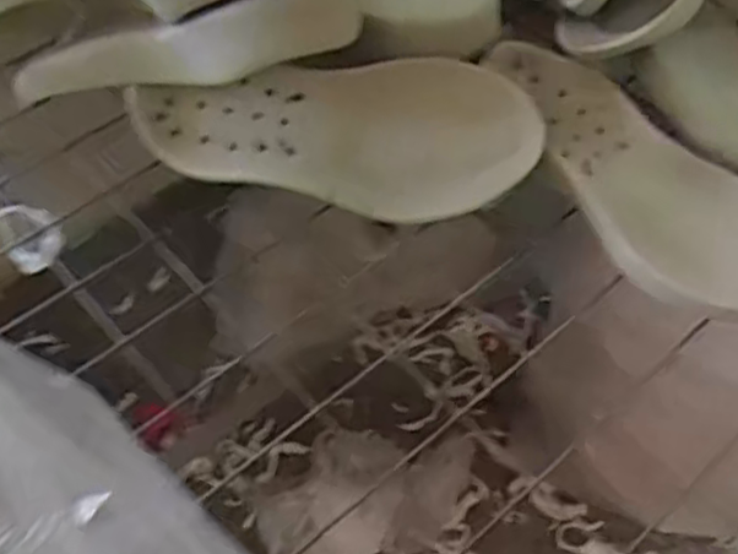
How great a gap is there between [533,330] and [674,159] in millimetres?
891

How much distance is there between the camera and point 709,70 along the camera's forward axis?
0.76 meters

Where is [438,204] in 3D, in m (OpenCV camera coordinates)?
(0.052, -0.055, 0.661)

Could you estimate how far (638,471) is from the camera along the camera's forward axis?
1187 millimetres

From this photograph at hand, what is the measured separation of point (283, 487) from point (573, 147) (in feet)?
2.63

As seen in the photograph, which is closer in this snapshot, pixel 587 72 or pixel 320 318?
pixel 587 72

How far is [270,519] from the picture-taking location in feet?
4.24

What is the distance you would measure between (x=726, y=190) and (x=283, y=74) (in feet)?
1.12

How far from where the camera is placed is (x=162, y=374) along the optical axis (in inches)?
56.80

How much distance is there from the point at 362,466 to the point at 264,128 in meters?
0.78

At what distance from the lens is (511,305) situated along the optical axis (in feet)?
4.97

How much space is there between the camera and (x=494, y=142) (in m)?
0.67

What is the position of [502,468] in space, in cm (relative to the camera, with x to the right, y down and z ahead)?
(20.1, 29.0, 133.8)

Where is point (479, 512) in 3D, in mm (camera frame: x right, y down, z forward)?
(166, 352, 1324)

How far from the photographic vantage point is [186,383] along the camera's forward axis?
1.46 m

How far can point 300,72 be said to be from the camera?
0.66m

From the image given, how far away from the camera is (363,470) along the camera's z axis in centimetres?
132.9

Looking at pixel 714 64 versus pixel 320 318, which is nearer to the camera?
pixel 714 64

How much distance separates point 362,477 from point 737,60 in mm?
808

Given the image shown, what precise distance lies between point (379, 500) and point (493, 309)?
39.9 cm

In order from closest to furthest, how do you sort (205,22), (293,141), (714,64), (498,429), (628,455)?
(205,22) → (293,141) → (714,64) → (628,455) → (498,429)

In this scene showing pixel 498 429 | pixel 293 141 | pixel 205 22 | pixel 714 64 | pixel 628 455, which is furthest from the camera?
pixel 498 429

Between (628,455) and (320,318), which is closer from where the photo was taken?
(628,455)
